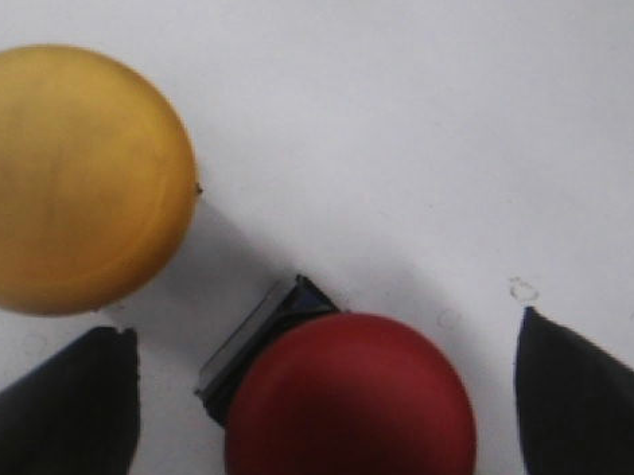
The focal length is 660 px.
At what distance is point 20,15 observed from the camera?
0.531ft

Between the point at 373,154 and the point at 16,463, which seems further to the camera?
the point at 373,154

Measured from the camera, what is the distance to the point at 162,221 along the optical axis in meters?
0.095

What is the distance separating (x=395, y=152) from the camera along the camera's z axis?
0.180 m

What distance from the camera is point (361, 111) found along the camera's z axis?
0.178m

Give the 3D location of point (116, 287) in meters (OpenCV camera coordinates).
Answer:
(-0.028, 0.007, 0.094)

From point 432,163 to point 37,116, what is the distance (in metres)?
0.115

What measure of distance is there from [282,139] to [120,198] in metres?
0.085

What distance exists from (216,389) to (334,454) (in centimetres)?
4.6

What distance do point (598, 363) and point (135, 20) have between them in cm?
13.4

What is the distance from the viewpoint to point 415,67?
182mm

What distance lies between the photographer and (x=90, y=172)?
0.092 m

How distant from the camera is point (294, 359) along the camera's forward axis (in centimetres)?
9.8

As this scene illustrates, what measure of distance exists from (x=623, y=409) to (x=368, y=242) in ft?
0.319

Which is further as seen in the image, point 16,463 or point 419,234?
point 419,234

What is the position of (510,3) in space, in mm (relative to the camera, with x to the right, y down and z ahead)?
(56, -68, 189)

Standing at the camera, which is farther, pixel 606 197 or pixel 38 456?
pixel 606 197

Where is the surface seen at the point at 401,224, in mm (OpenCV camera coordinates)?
(23, -4, 179)

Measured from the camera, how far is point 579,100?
192 millimetres

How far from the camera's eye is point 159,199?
94mm

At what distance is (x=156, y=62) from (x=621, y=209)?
0.137 m
